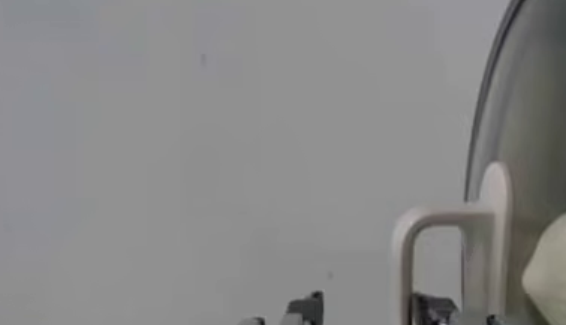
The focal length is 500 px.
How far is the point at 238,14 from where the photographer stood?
1.766 feet

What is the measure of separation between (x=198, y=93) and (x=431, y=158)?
254 mm

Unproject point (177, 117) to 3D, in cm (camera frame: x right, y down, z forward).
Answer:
(-11.0, -4.6, 54.3)

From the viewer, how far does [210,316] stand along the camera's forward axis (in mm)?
523

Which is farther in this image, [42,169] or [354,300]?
[42,169]

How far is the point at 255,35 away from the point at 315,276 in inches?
10.23

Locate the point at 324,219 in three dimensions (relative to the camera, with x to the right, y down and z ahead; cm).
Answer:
(4.4, 6.0, 51.1)

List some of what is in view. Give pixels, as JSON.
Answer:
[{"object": "round glass lid", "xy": [533, 105]}]

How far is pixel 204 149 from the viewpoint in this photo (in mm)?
536

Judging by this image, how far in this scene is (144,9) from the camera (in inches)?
21.92

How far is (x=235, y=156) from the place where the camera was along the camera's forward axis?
0.530m

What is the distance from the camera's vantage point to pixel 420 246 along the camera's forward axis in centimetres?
49.7

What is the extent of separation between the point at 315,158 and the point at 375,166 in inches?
2.48

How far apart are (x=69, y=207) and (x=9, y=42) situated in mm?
192

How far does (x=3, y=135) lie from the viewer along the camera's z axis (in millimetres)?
577

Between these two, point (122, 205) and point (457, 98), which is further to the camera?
point (122, 205)

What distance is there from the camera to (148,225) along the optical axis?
54.2 cm

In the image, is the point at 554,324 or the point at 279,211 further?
the point at 279,211
